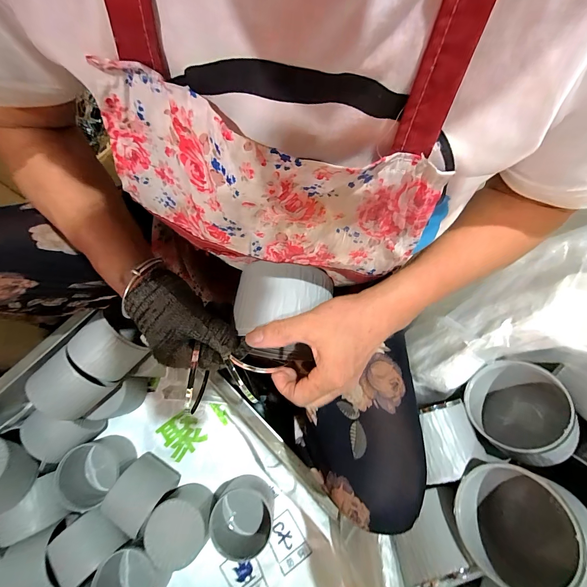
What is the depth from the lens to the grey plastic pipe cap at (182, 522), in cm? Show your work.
Opposite edges: (209, 489), (154, 564)
Physical span parallel to the image plane ~ 17.0 cm
Apparent span = sqrt((209 - 154)**2 + (564 - 489)**2) = 93 px
Focal length ~ 300 px
Depth = focal length * physical span / apparent span = 300 * 17.0 / 93 = 54.8 cm
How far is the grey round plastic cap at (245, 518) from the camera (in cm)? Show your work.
Opposite edges: (241, 475), (241, 561)
Physical span parallel to the image plane ~ 15.6 cm
Apparent span = 561 - 475 = 86 px
Depth = focal length * physical span / apparent span = 300 * 15.6 / 86 = 54.4 cm
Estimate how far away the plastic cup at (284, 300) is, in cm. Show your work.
Opposite edges: (235, 297), (332, 297)
Physical span parallel to the image plane ~ 10.5 cm
Apparent span = 332 - 235 = 97 px
Depth = focal length * physical span / apparent span = 300 * 10.5 / 97 = 32.5 cm
